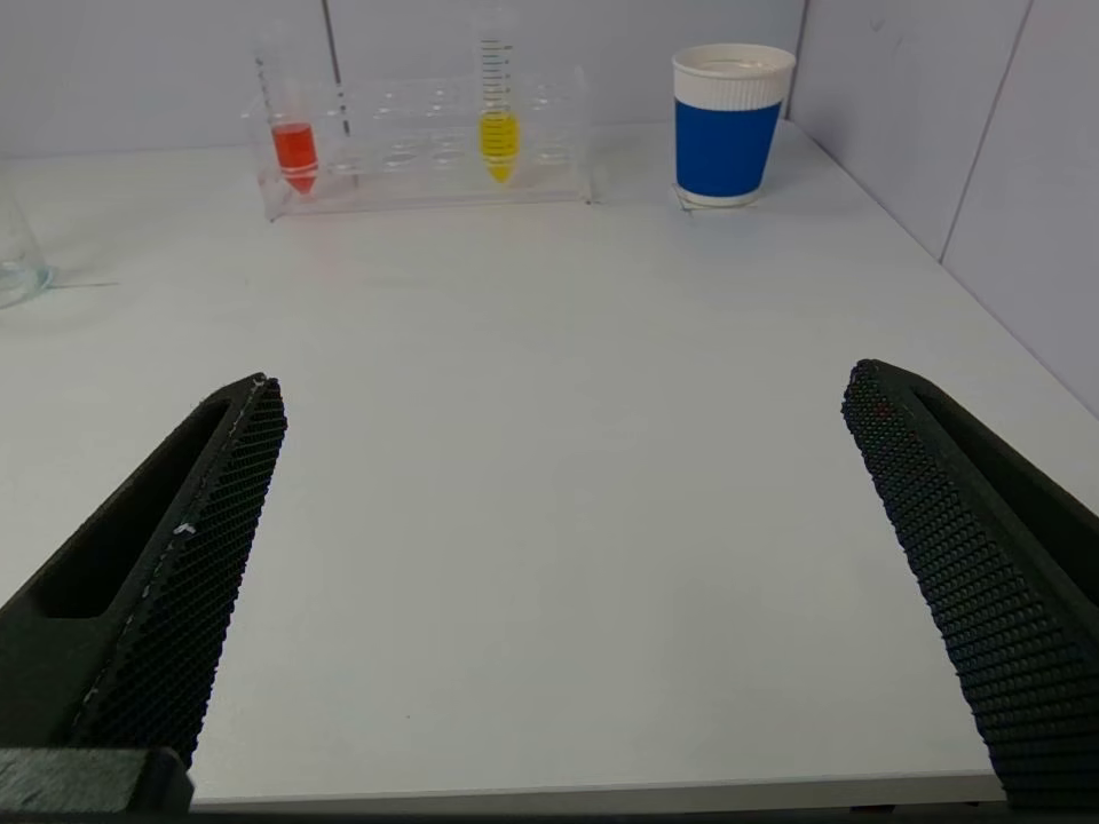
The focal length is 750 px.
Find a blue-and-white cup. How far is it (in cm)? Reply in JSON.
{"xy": [733, 76], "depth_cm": 45.6}
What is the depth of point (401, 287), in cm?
45.2
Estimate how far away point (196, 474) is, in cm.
9.8
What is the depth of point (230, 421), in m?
0.11
